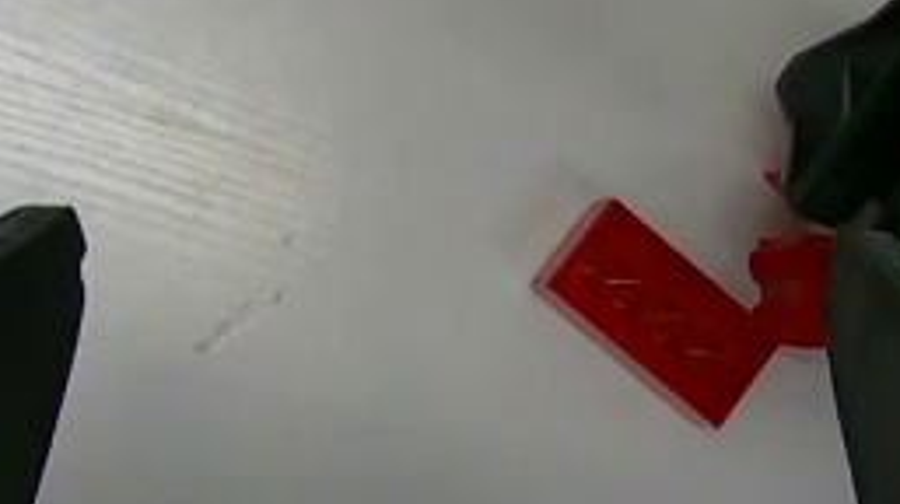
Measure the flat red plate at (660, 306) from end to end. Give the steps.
Real span ≈ 6.7 cm
Edges: (567, 236), (747, 387)
Span in pixels = sqrt((747 - 567)^2 + (387 - 236)^2) = 235 px
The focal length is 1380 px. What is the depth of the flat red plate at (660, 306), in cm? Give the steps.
Depth = focal length * real span / span in pixels = 1380 * 6.7 / 235 = 39.3 cm
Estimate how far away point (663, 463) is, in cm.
39.6
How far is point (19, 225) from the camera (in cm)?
13.8
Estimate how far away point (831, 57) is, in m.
0.36
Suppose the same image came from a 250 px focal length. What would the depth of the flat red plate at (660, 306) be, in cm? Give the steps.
Depth = focal length * real span / span in pixels = 250 * 6.7 / 235 = 7.1 cm
